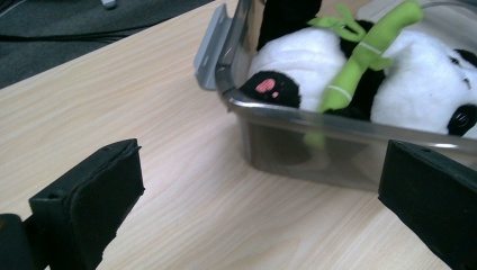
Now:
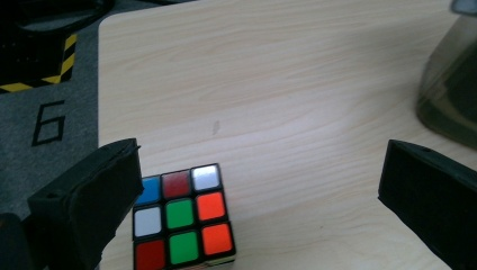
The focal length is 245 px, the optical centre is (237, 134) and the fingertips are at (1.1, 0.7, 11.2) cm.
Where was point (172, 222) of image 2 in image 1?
out of view
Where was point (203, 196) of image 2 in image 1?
out of view
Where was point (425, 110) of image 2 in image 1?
[249, 149]
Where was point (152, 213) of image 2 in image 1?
out of view
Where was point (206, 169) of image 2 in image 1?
out of view
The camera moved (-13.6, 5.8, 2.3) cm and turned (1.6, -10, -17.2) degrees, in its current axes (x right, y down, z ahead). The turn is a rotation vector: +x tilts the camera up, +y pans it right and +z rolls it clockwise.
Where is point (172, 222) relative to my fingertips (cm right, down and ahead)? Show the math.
In image 1: out of view, so can't triangulate
Estimated depth: about 13.8 cm
Right of the camera = (x - centre x) * depth / focal length = (172 - 237) * 13.8 / 245 = -3.7 cm
Down from the camera = (y - centre y) * depth / focal length = (222 - 134) * 13.8 / 245 = 5.0 cm
Offset = (right, down, depth) - fingertips = (-3.7, 5.0, 13.8) - (1.1, 0.7, 11.2) = (-4.8, 4.3, 2.6) cm
Would closing now pinch that exact spot? no
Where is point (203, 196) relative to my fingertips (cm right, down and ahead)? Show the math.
In image 1: out of view, so can't triangulate
Estimated depth: about 14.6 cm
Right of the camera = (x - centre x) * depth / focal length = (203 - 237) * 14.6 / 245 = -2.0 cm
Down from the camera = (y - centre y) * depth / focal length = (196 - 134) * 14.6 / 245 = 3.7 cm
Offset = (right, down, depth) - fingertips = (-2.0, 3.7, 14.6) - (1.1, 0.7, 11.2) = (-3.1, 3.0, 3.4) cm
Would closing now pinch that exact spot? no
